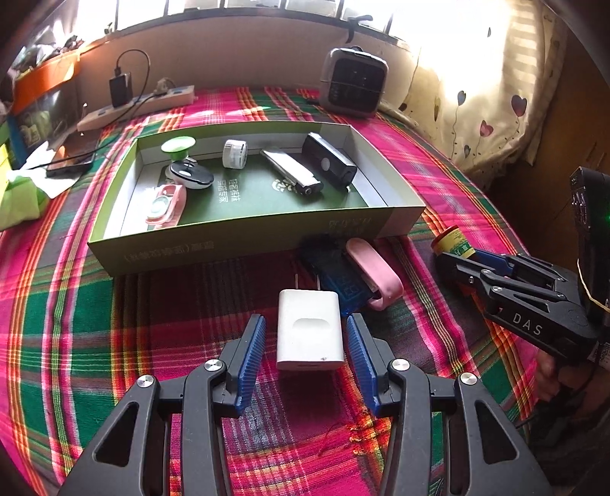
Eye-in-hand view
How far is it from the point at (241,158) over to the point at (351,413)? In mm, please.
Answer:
Approximately 214 mm
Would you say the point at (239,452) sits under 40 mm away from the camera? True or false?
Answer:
False
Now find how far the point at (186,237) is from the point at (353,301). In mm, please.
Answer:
Approximately 102 mm
